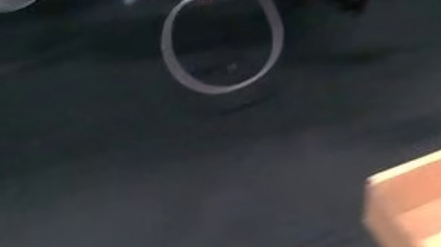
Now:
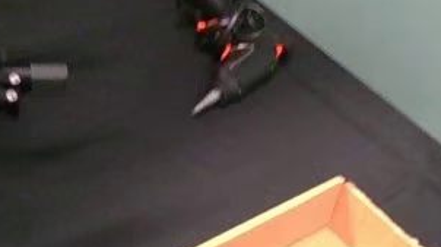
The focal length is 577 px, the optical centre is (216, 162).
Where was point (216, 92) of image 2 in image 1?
out of view
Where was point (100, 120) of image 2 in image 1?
[399, 35]
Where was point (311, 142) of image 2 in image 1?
out of view
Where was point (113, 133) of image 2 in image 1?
[411, 45]
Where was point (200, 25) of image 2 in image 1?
out of view
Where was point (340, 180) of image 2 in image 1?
out of view
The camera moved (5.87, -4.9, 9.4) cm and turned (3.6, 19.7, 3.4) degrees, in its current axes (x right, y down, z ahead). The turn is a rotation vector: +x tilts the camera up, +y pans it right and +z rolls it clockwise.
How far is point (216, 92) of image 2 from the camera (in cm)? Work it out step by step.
Same point in image 1: out of view, so can't triangulate
Estimated depth ≈ 43.2 cm
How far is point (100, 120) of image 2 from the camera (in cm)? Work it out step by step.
Same point in image 1: (399, 35)
Lens distortion: small
Corrected for the turn = (399, 35) rotated by (-3.6, -19.7, -3.4) degrees = (188, 73)
Shift in x = 188 - 100 = 88 px
Pixels from centre = 188 - 216 = -28 px
Depth = (focal length · move right - pixels from centre · move ahead) / shift = (577 · 5.87 - (-28) · 9.4) / 88 = (3386.99 - (-263.2)) / 88 = 3650.19 / 88 = 41.5 cm
